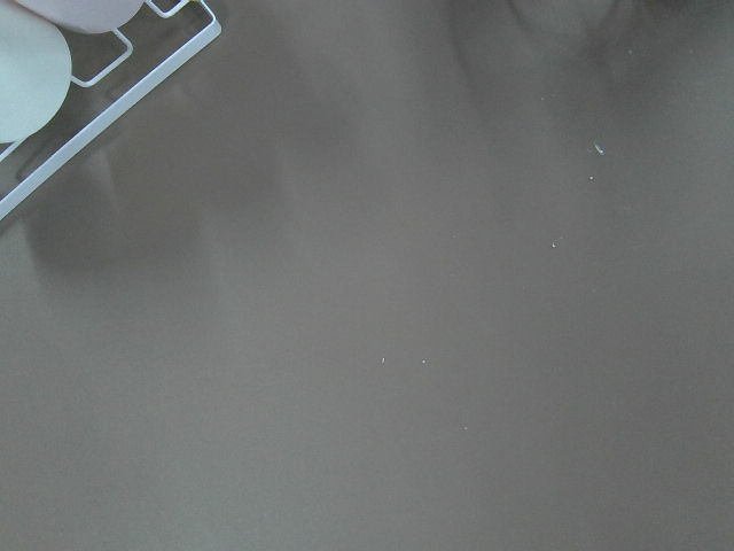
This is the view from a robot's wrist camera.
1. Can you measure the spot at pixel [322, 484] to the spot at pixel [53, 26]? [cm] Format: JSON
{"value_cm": 31.3}
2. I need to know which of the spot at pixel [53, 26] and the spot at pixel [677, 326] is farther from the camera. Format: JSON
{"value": "spot at pixel [677, 326]"}
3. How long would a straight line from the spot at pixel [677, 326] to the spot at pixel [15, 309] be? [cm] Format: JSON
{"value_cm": 45.1}
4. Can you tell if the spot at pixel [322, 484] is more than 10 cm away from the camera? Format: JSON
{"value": true}
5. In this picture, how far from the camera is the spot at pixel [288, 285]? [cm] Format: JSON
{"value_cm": 36.4}
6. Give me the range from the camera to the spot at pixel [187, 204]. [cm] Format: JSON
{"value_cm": 37.0}
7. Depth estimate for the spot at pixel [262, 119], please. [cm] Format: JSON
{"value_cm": 37.1}
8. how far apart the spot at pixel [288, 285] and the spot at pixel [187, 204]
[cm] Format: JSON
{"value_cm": 9.0}
